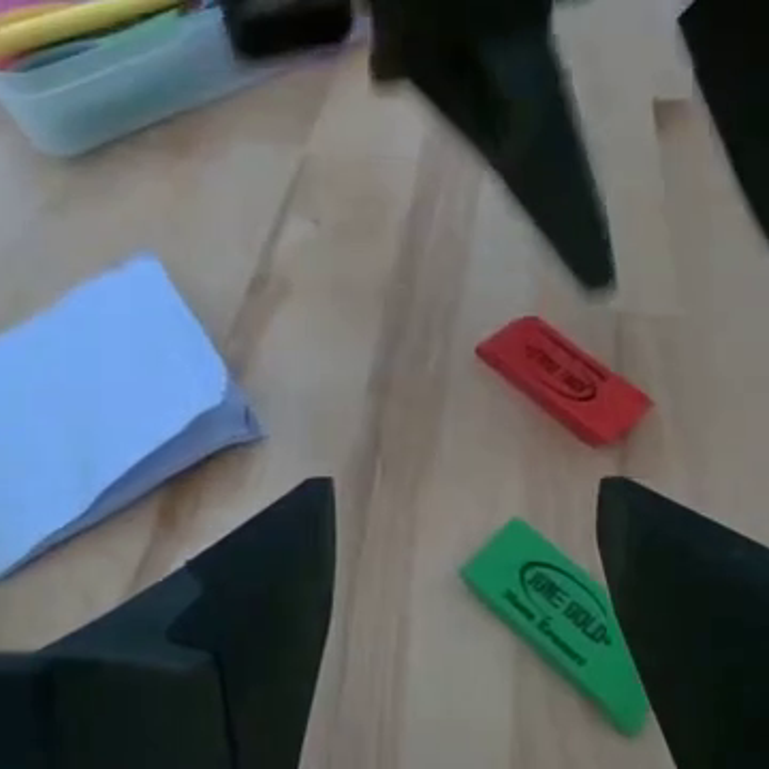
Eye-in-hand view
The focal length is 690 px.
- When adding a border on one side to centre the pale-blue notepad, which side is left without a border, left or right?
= right
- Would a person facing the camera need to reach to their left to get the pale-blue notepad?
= no
